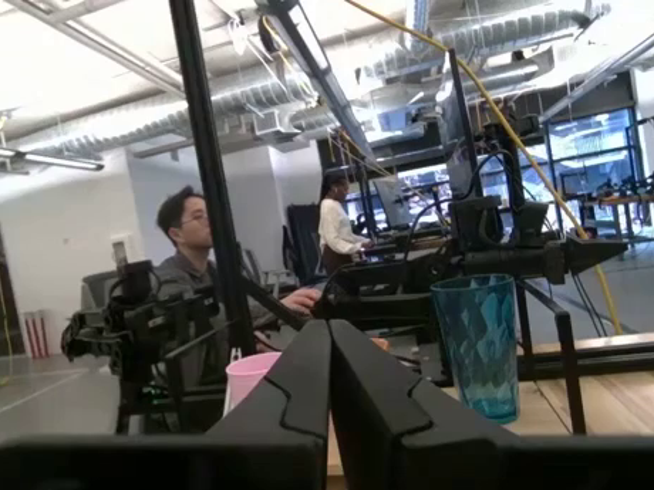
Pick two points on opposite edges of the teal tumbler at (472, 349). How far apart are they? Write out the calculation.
Physical size: about 7.0 cm
Edges: (447, 350), (515, 348)
Size in the image = sqrt((515 - 447)^2 + (350 - 348)^2) = 68 px
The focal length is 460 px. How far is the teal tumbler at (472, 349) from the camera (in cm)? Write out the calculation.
Distance = focal length * physical size / size in the image = 460 * 7.0 / 68 = 47.4 cm
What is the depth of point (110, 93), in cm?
437.0
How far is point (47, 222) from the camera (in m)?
5.028
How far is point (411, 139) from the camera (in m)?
5.285
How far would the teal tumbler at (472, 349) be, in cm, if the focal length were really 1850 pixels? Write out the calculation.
Distance = focal length * physical size / size in the image = 1850 * 7.0 / 68 = 190.4 cm
